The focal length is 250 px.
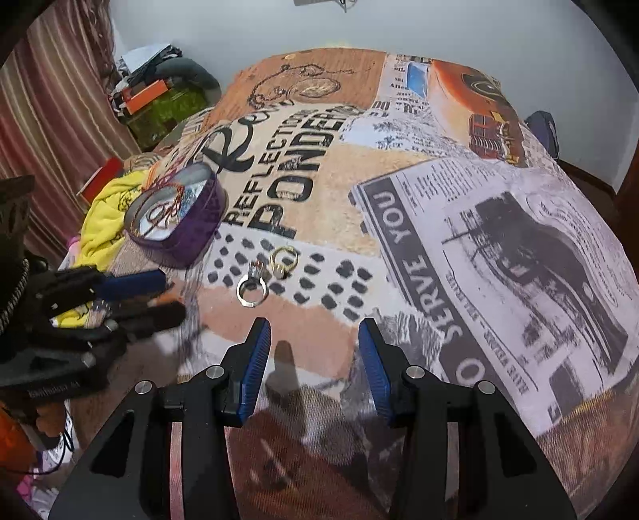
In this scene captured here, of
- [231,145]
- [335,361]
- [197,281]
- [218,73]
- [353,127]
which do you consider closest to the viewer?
[335,361]

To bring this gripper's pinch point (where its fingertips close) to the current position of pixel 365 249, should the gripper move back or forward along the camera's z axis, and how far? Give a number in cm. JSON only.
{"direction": "forward", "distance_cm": 4.1}

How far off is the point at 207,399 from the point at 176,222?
0.529ft

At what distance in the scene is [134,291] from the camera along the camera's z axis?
0.481ft

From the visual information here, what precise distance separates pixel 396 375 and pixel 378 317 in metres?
0.068

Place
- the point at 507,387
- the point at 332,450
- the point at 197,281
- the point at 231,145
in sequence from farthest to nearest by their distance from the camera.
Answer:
the point at 231,145
the point at 197,281
the point at 332,450
the point at 507,387

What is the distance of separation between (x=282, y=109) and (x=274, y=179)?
0.175 meters

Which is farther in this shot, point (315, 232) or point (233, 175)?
point (233, 175)

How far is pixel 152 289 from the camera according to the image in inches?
6.19

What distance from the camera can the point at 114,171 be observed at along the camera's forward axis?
88.3 cm

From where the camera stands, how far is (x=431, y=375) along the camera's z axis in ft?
0.240

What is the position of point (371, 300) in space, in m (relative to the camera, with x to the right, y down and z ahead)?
(0.037, 0.022, 0.150)

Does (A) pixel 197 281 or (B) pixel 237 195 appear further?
(B) pixel 237 195

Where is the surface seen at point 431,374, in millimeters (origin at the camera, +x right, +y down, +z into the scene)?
(42, 38, 73)

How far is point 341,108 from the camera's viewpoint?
324mm

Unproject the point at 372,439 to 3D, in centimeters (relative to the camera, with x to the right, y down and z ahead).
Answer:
(3.2, 9.1, 10.3)

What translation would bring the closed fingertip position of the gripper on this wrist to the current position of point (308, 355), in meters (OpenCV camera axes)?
(-0.003, 0.015, 0.007)

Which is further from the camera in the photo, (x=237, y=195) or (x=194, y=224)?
(x=237, y=195)

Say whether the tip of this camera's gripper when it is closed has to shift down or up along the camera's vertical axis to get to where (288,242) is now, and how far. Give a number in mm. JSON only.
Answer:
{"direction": "up", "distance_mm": 53}

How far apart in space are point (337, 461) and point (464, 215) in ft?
0.614

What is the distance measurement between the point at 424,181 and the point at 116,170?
1366mm

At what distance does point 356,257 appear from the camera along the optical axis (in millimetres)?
168

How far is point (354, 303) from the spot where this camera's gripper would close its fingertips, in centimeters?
3.6

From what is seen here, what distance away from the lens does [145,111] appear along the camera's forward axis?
1075 mm

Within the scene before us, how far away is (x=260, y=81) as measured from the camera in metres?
0.506

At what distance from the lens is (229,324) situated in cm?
15.2
